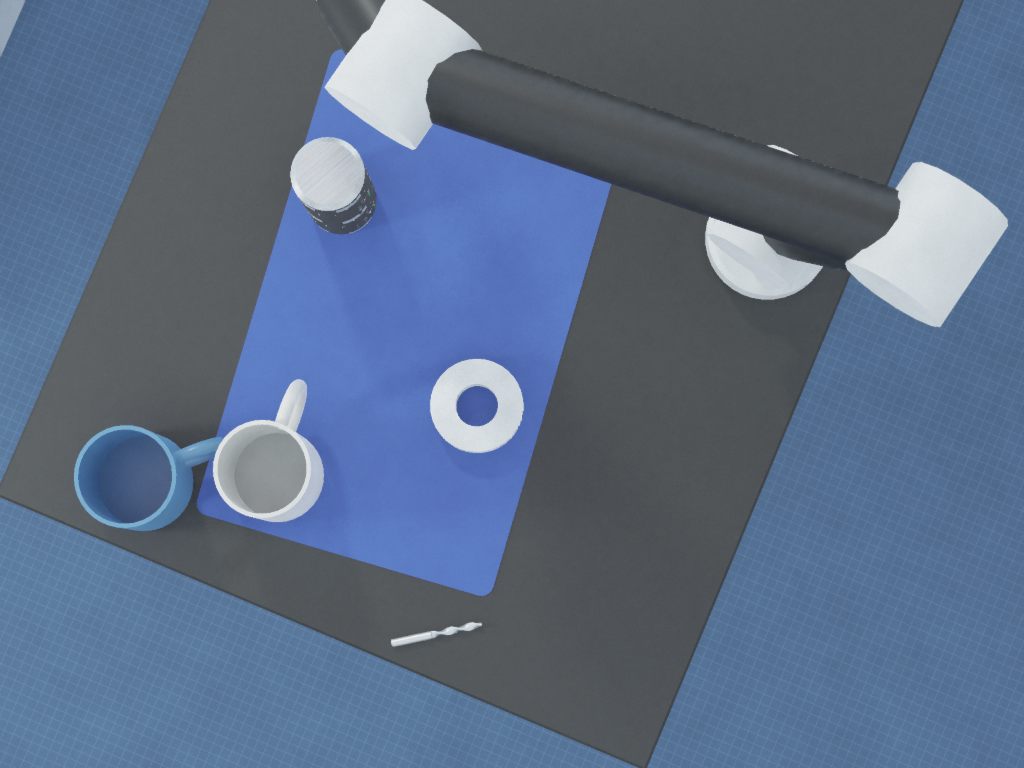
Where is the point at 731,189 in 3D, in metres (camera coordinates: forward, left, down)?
(1.685, -0.137, -0.122)

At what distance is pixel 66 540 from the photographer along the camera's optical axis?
2735mm

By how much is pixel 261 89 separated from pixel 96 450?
1.006 feet

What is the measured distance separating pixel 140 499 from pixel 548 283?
0.348 m

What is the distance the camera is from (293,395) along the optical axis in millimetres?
1949

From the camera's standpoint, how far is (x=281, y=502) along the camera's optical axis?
6.655ft

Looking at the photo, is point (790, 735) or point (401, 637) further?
point (790, 735)

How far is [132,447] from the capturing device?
2034 mm

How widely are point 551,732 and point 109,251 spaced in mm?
871

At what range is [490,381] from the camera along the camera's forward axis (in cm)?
201.8

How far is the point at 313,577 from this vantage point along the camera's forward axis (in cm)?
202.8

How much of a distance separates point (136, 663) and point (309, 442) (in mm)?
771

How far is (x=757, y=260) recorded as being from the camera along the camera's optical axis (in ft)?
6.223

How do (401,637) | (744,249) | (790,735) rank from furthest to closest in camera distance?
(790,735) > (401,637) > (744,249)

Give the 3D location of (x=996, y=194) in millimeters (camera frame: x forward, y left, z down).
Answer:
(2746, -494, -193)

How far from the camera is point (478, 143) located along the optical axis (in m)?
2.052

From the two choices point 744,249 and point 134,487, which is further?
point 134,487
